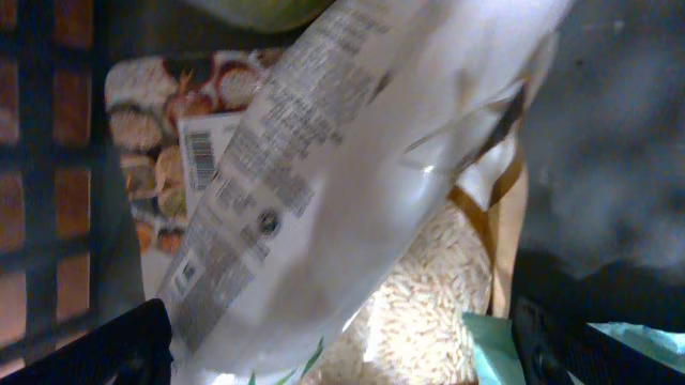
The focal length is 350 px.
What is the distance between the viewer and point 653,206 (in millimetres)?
106

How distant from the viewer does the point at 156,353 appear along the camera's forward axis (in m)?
0.09

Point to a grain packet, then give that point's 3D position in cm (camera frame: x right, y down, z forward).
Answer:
(151, 119), at (-7.3, -2.8, 13.2)

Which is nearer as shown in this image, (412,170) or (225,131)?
(412,170)

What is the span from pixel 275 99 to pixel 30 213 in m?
0.10

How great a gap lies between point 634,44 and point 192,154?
14.9 cm

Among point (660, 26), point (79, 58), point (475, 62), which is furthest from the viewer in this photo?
point (79, 58)

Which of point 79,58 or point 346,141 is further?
point 79,58

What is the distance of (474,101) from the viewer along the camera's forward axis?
0.07 metres

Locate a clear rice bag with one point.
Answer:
(353,193)

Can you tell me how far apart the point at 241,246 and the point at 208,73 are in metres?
0.07

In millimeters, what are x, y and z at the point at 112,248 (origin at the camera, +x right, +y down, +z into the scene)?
(-99, 24, 147)

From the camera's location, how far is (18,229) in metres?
0.12

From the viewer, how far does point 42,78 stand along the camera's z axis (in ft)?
0.38

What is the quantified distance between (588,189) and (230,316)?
114mm

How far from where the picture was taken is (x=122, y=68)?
13.2cm

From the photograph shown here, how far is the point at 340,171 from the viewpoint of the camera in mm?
75

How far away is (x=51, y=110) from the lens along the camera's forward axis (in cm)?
12.1

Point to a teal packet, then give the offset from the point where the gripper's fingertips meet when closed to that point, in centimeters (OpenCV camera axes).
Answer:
(487, 353), offset (4.2, 1.2, 0.3)

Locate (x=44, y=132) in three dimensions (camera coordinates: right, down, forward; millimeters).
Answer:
(-105, -21, 120)
